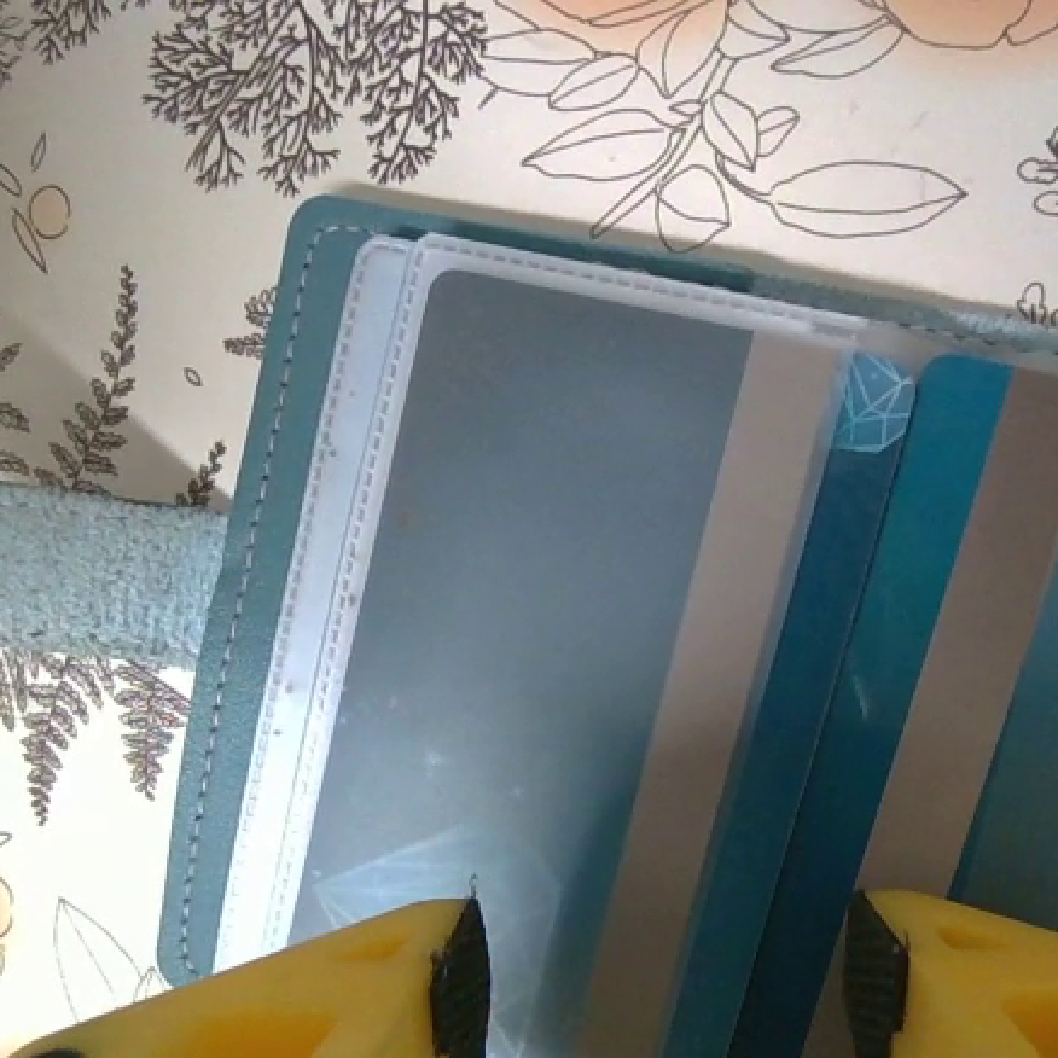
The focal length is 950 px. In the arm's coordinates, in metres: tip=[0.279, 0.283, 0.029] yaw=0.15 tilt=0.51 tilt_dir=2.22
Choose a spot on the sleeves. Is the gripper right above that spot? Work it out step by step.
Sleeves: at (532, 607)
Spot straight below the gripper: (686, 912)
Offset right in the picture: about -0.016 m
Offset up in the picture: about 0.033 m
Picture right, in the arm's axes = (cos(yaw), sin(yaw)) = (cos(0.15), sin(0.15)) = (0.989, 0.149)
Picture up, in the arm's axes = (-sin(yaw), cos(yaw)) = (-0.149, 0.989)
Move = offset right * picture right + offset up * picture up = -0.016 * (0.989, 0.149) + 0.033 * (-0.149, 0.989) = (-0.021, 0.030) m
New position = tip + move = (0.279, 0.283) + (-0.021, 0.030) = (0.258, 0.313) m
Length of the move = sqrt((-0.021)^2 + 0.030^2) = 0.037 m
Lined up (within 0.02 m)? 0.037 >= 0.02, so no
